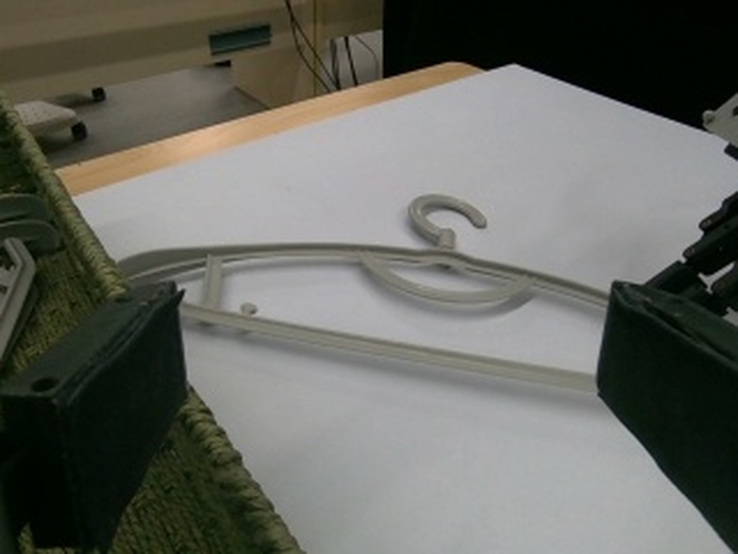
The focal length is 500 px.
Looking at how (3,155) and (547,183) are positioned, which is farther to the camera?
(547,183)

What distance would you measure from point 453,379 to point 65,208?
0.696 ft

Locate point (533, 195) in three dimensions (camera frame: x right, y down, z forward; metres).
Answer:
(0.144, -0.072, 0.449)

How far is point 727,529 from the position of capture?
0.236 feet

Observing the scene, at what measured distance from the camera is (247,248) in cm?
35.8

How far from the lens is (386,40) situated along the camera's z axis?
161.6cm

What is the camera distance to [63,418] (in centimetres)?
5.8

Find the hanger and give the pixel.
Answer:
(370, 340)

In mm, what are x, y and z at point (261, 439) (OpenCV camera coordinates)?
(-55, 82, 251)

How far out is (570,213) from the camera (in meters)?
0.431

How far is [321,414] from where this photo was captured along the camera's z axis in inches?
10.41

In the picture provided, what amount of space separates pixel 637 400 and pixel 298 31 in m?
1.783

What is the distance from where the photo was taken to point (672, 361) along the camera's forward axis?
80 millimetres

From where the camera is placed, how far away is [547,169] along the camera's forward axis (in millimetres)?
487

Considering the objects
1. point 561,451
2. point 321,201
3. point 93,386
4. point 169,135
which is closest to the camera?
point 93,386

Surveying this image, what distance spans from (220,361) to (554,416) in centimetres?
18.8

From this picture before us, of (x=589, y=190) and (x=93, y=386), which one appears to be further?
(x=589, y=190)

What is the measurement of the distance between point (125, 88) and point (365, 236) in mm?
2100
